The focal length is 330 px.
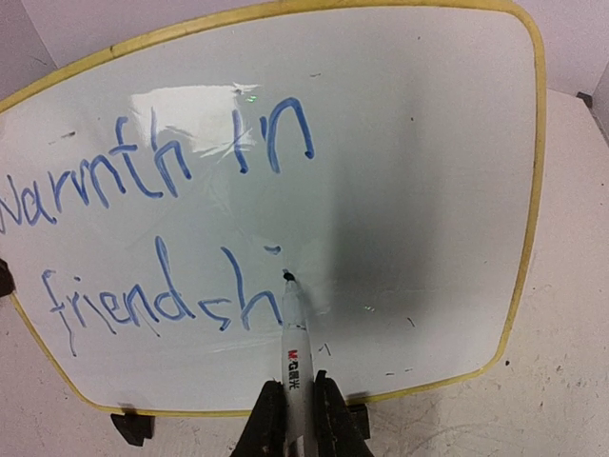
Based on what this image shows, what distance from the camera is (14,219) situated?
127 millimetres

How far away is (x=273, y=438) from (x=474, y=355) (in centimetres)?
16.0

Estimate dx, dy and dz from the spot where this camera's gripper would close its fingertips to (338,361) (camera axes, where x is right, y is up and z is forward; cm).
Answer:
(2.0, -2.0, 7.3)

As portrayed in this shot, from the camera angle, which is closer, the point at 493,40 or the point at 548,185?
the point at 493,40

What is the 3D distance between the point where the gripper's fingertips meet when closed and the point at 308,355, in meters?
0.015

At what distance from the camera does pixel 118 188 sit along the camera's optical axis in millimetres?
123

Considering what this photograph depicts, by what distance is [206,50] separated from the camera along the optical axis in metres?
0.102

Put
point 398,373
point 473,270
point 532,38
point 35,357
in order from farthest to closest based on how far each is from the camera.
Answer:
point 35,357, point 398,373, point 473,270, point 532,38

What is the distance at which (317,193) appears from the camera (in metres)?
0.126

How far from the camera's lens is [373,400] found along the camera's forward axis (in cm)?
18.5

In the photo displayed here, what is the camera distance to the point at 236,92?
0.358ft

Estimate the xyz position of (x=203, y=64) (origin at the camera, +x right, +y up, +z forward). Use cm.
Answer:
(-3.4, 5.9, 10.4)

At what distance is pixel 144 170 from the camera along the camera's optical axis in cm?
12.0

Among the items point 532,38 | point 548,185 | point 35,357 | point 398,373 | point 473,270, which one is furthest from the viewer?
point 548,185

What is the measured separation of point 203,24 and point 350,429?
0.130m

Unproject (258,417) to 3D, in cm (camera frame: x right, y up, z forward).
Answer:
(-0.9, -4.5, 7.0)

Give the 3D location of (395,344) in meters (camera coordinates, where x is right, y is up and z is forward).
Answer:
(0.052, -0.061, 0.163)

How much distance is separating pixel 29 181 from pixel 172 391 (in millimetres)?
147

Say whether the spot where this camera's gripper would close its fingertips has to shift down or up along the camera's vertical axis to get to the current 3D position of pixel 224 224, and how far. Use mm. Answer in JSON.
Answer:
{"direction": "up", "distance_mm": 53}

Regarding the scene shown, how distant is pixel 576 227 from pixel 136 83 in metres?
0.376

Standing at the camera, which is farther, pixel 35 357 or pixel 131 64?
pixel 35 357

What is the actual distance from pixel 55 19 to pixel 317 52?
78.7cm

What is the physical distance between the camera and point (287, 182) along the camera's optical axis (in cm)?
12.4

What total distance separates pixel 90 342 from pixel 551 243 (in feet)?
1.234

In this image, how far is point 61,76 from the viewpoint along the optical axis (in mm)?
100

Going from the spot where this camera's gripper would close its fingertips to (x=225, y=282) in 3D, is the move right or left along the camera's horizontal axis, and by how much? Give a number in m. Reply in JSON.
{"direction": "left", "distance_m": 0.034}

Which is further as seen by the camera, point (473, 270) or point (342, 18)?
point (473, 270)
